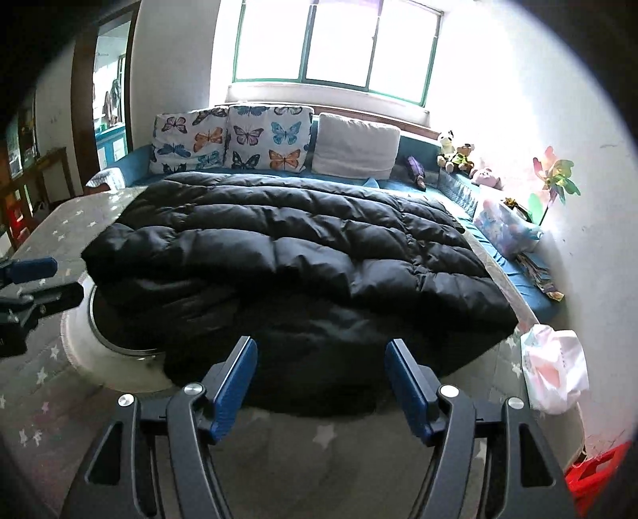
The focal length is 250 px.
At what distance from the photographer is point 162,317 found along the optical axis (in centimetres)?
17.9

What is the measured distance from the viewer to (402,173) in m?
1.902

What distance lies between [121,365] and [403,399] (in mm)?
255

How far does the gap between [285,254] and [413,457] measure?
214 millimetres

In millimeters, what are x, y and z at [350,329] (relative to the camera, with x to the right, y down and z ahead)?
(22, 39, 179)

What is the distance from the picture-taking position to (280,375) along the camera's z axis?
0.172 metres

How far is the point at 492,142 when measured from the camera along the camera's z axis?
142.7cm

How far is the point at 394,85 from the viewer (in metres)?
2.136

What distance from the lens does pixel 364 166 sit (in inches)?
68.71

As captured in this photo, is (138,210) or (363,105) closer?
(138,210)

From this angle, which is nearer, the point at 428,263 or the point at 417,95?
the point at 428,263

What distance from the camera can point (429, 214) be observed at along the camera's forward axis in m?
0.293

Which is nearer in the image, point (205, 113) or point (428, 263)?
point (428, 263)

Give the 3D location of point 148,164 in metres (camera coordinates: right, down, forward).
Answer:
(-1.400, -0.918, 1.475)

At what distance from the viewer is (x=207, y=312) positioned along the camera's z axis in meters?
0.183

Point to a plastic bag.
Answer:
(554, 367)

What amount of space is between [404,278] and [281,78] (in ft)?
9.434

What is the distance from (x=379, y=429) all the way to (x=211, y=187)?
1.125 feet
